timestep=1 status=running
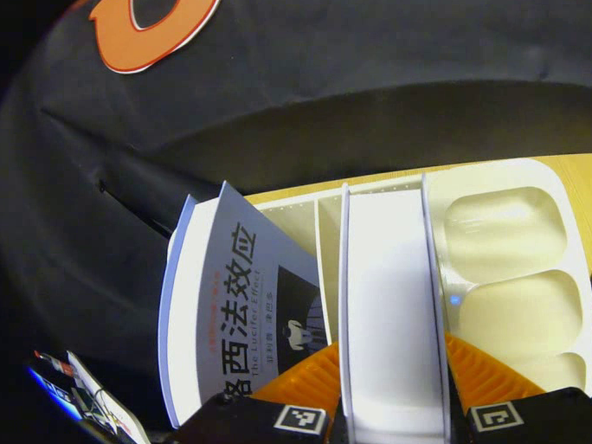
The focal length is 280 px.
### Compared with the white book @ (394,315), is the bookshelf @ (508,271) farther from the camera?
Yes

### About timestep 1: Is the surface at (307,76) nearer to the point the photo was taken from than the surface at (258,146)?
Yes

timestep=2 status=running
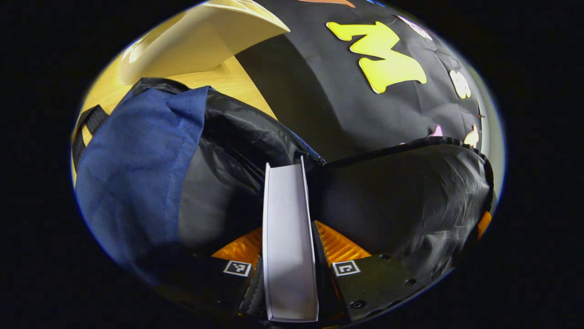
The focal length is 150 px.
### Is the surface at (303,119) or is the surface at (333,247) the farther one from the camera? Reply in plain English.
The surface at (303,119) is more distant.

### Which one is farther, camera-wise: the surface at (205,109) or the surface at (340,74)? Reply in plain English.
The surface at (340,74) is farther.

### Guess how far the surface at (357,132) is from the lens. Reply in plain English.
That's 426 mm.

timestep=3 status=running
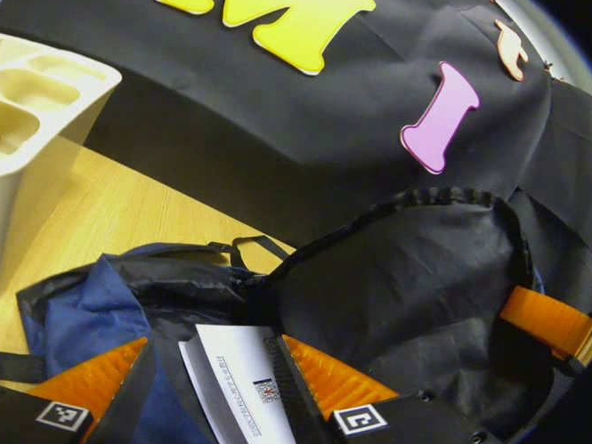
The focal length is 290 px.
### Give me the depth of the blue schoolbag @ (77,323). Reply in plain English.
Depth: 127 mm.

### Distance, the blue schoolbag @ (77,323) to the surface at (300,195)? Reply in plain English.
Around 479 mm.

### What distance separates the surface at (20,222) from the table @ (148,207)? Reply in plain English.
Straight line: 274 mm.

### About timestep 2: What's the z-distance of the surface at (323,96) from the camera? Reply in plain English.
The depth is 377 mm.

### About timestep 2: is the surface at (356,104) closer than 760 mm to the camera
Yes

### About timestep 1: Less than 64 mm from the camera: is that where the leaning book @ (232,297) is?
No

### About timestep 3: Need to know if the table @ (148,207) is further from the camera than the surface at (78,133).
Yes

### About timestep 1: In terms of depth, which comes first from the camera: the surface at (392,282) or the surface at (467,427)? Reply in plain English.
The surface at (467,427) is nearer.

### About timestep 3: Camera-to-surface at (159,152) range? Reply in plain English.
Looks like 436 mm.

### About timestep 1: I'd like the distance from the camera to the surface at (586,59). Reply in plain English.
Close to 123 mm.

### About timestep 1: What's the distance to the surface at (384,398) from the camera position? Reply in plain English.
83 mm or so.

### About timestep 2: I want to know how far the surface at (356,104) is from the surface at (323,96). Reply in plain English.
About 107 mm apart.

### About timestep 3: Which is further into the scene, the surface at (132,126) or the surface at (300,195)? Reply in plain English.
The surface at (300,195), it's more distant.

